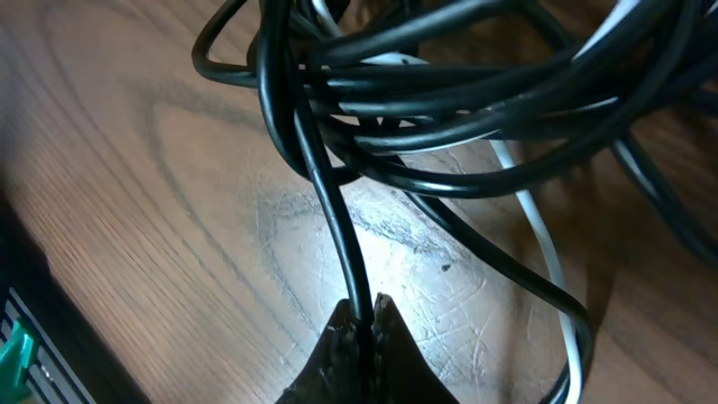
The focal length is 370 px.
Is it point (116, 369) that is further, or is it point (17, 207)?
point (17, 207)

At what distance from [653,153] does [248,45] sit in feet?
0.49

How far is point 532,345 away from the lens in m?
0.12

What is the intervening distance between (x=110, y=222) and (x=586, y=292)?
24.4cm

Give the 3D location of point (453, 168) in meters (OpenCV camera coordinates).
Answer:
(0.033, -0.011, 0.124)

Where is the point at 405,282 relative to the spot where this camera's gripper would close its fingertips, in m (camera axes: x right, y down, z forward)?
(0.019, -0.004, 0.042)

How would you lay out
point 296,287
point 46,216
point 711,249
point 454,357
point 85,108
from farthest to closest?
point 46,216
point 85,108
point 296,287
point 454,357
point 711,249

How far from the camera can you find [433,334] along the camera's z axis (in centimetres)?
13.5

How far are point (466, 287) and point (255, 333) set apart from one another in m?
0.11

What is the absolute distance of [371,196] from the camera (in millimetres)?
139

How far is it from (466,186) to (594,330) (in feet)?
0.25

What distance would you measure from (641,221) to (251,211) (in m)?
0.14

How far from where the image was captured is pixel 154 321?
8.32 inches

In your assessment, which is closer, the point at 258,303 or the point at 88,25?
the point at 258,303

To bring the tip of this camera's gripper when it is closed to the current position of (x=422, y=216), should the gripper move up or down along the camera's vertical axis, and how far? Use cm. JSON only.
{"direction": "up", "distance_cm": 2.9}

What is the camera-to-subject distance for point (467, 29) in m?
0.12

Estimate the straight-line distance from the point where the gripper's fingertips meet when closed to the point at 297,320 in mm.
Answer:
75

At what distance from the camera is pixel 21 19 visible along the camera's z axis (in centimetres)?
23.1

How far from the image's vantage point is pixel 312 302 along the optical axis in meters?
0.16

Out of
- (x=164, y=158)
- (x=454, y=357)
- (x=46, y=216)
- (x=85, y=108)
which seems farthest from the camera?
(x=46, y=216)

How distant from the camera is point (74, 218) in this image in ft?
0.77

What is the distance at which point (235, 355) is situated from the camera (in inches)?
7.26

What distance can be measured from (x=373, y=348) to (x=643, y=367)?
0.09 metres

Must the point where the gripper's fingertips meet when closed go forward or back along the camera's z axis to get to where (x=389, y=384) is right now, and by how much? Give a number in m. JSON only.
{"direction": "back", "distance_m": 0.039}

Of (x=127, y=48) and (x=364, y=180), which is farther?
(x=127, y=48)

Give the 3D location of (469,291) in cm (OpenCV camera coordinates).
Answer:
(4.0, 3.2, 12.7)

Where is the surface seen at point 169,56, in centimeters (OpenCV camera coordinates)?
(-9.1, -7.0, 17.7)
